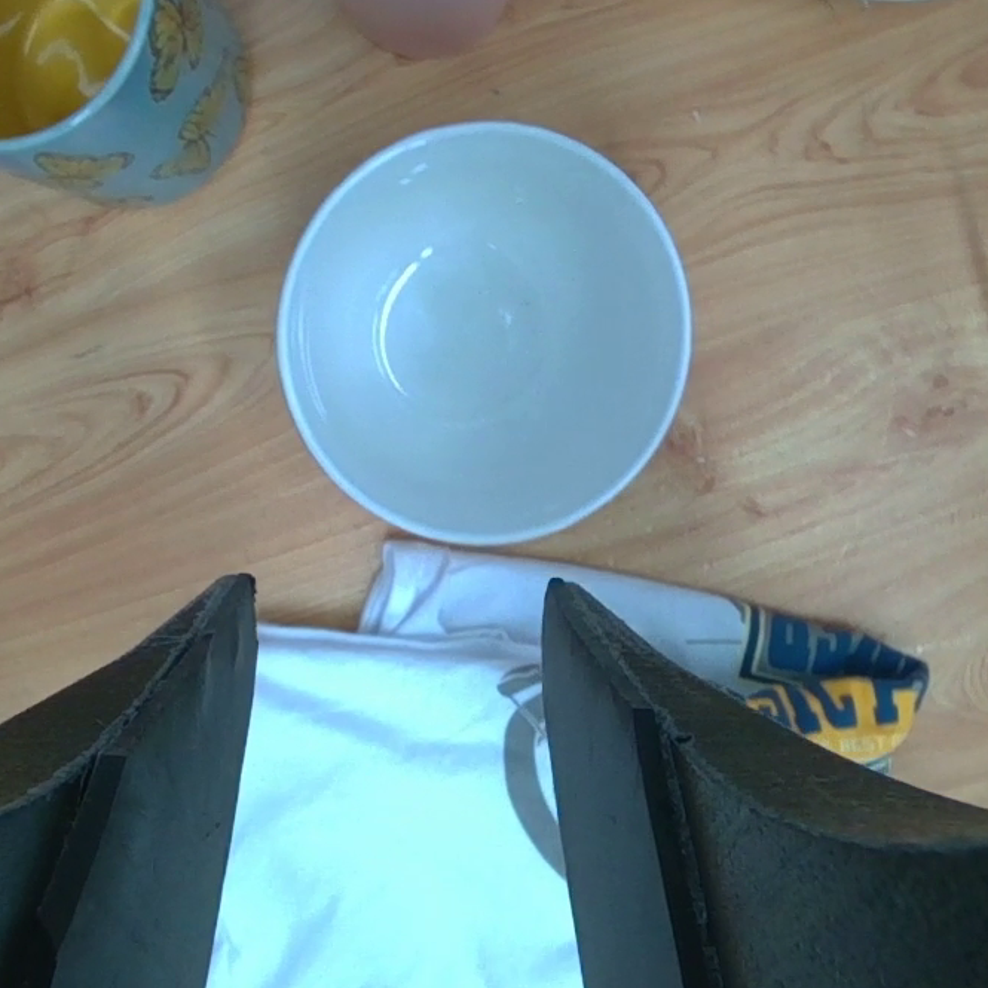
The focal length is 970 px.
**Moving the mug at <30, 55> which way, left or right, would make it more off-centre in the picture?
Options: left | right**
left

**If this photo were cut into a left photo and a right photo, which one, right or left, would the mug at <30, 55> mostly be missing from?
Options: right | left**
right

